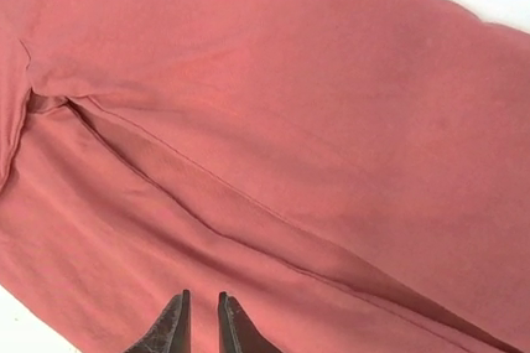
For the fingertips to be even with the cloth at pixel 130,124, the arm must advance 14 cm.
Measured sideways from the fingers, the position of the cloth at pixel 130,124 is 4 cm to the left.
